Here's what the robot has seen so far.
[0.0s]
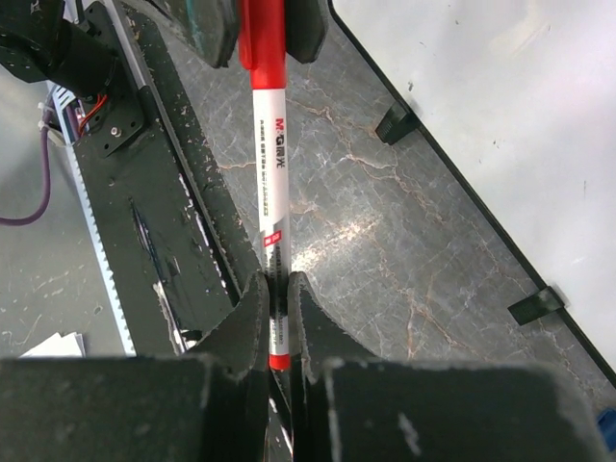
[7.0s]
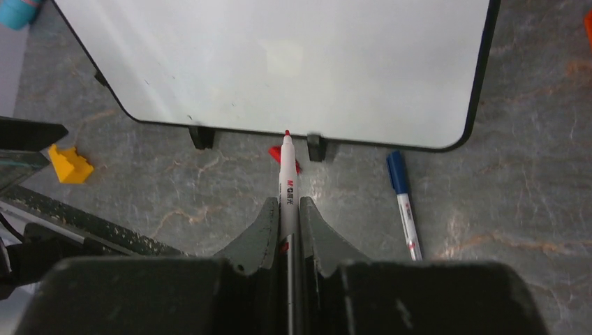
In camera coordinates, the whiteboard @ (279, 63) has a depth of 260 mm.
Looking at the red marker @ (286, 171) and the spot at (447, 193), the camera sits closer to the red marker @ (286, 171).
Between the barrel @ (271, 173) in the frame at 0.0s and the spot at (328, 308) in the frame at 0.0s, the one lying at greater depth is the spot at (328, 308) in the frame at 0.0s.
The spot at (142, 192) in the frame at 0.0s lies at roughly 409 mm from the camera.
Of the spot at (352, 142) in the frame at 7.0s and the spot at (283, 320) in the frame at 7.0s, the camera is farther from the spot at (352, 142) in the frame at 7.0s.
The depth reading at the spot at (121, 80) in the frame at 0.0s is 439 mm.
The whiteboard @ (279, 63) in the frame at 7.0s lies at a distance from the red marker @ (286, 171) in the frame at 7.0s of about 136 mm.
